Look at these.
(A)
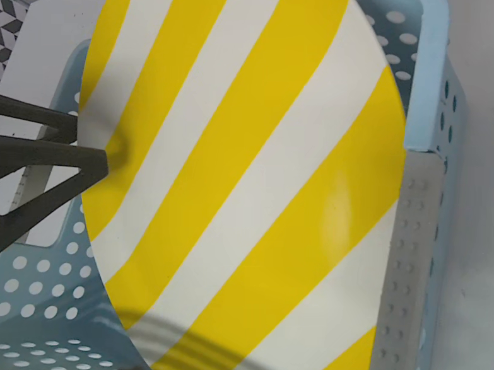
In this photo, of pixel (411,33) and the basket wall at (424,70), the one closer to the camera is the basket wall at (424,70).
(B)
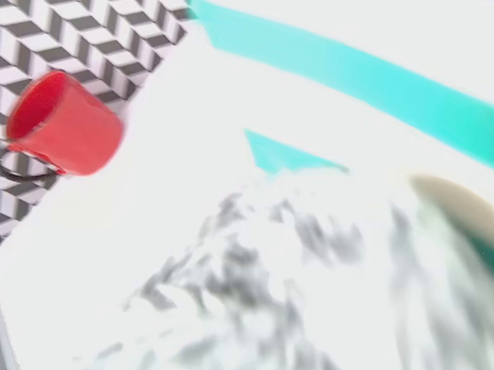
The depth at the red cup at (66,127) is 44.8 cm.
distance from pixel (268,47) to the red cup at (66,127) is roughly 43.0 cm
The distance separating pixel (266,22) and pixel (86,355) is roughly 4.9 cm.
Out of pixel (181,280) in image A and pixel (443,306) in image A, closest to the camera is pixel (443,306) in image A.
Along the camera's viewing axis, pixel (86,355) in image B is 6.0 cm out.
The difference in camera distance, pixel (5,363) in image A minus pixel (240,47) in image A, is 7.7 cm.
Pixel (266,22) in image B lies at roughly 6.0 cm from the camera.
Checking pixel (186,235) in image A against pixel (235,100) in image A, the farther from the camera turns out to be pixel (186,235) in image A.
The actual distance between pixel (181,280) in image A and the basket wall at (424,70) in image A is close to 17.1 cm.
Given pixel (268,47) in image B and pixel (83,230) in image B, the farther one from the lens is pixel (83,230) in image B.
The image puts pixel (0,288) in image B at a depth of 49.8 cm.
